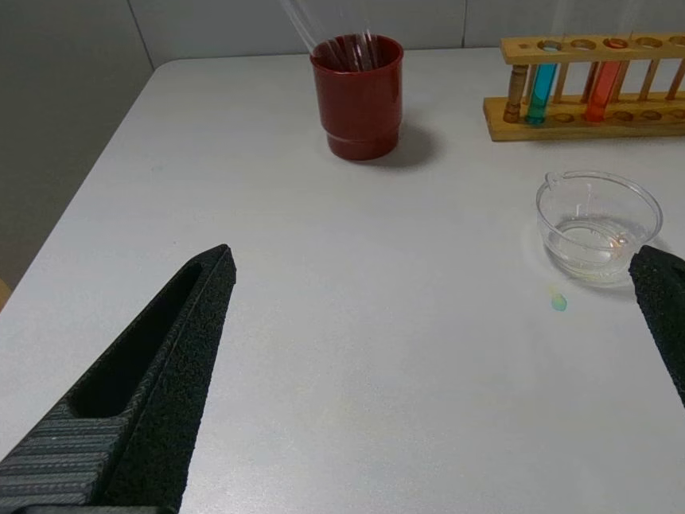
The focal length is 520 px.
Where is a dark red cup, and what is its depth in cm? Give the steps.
Pixel: (359, 94)
Opposite edges: (318, 105), (400, 93)
Apparent span = √((400 − 318)² + (105 − 93)²) = 83 px
Actual span ≈ 7.4 cm
Depth = focal length × actual span / apparent span = 520 × 7.4 / 83 = 46.4 cm
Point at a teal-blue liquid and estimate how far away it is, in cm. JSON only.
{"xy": [546, 70], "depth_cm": 46.3}
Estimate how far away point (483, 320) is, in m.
0.35
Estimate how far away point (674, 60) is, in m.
0.60
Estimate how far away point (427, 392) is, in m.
0.32
